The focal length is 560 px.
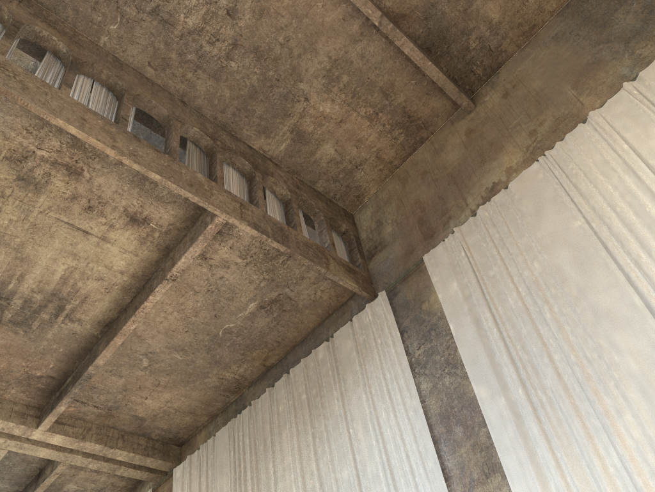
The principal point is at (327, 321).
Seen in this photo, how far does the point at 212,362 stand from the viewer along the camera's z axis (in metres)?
12.6

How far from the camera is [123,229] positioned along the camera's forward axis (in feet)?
31.7

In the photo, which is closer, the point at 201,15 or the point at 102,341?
the point at 201,15

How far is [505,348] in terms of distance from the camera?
26.5 ft

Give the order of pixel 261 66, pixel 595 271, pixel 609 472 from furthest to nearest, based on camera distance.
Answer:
pixel 261 66
pixel 595 271
pixel 609 472

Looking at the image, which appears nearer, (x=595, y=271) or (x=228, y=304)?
(x=595, y=271)

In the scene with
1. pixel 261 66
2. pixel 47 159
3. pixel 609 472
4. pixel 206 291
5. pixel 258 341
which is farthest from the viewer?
pixel 258 341

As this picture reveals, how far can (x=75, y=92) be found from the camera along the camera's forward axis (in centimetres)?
873

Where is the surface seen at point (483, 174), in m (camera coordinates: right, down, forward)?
(2.81, -2.64, 10.09)

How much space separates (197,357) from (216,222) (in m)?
4.15

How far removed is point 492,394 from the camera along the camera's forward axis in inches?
316

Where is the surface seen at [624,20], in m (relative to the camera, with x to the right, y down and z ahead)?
(4.74, -4.80, 8.96)

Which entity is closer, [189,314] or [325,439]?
[325,439]

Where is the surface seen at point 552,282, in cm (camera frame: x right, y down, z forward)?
(319, -56, 797)

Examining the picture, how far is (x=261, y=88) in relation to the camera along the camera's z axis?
10.4 metres

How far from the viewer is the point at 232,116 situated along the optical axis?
423 inches

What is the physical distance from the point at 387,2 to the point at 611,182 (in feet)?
16.3

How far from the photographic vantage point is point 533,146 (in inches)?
371

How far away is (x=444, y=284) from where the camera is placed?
9554mm

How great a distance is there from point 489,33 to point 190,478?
11.5 metres

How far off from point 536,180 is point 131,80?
6.90 metres

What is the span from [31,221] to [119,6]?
3793 mm

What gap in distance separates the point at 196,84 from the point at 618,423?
28.8 ft
